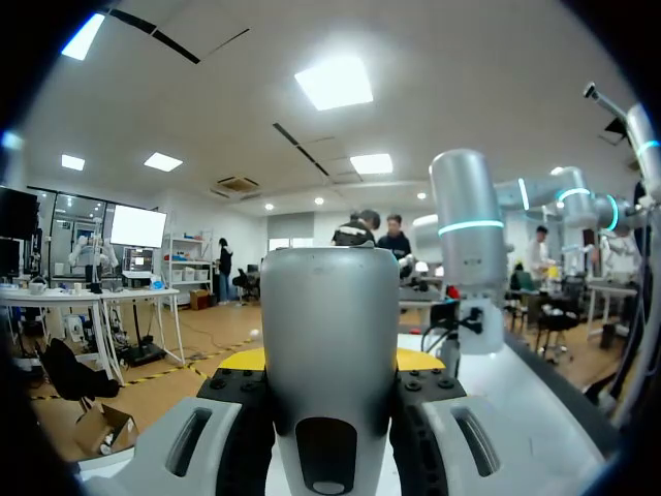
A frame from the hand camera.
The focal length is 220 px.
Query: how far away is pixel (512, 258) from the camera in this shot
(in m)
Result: Depth: 3.870 m.
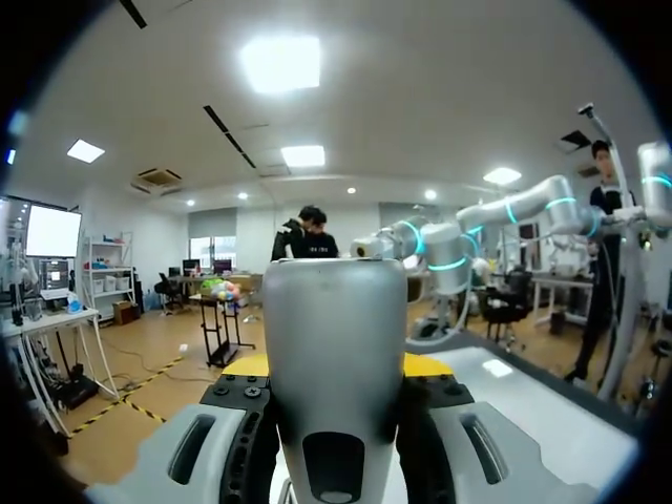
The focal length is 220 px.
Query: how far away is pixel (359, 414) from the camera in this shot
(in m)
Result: Depth: 0.066 m.
